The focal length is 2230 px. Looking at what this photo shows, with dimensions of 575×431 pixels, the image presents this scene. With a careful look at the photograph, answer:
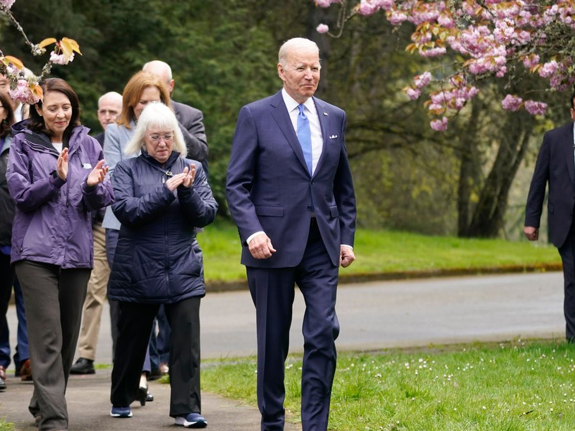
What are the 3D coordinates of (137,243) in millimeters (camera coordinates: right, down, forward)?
(-924, 174, 13709)

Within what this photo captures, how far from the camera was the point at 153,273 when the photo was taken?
13592mm

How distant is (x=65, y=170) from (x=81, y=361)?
19.7ft

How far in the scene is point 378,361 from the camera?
17800mm

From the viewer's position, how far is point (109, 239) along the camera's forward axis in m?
16.8

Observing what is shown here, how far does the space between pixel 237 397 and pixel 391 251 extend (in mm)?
28451

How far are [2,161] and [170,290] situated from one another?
4260mm

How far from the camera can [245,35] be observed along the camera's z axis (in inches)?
1959

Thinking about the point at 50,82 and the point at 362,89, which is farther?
the point at 362,89

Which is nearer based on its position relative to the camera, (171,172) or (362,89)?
(171,172)

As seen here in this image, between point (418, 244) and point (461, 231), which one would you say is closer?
point (418, 244)

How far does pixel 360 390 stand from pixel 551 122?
35945 millimetres

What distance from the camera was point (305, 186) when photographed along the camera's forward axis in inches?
468

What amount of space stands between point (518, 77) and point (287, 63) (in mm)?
9062

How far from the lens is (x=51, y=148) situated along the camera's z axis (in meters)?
13.5

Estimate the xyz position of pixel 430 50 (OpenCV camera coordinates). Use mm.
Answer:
(1333, -1539, 20772)

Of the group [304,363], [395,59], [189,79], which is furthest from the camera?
[395,59]

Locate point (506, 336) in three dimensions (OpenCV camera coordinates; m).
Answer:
(2.27, 1.26, 23.02)

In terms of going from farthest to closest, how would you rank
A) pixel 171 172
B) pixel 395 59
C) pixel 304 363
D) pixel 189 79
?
pixel 395 59 > pixel 189 79 > pixel 171 172 > pixel 304 363

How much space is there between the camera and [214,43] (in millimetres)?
47317

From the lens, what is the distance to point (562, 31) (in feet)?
59.9

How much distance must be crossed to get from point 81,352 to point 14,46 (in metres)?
25.6

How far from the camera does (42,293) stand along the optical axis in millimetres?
13031
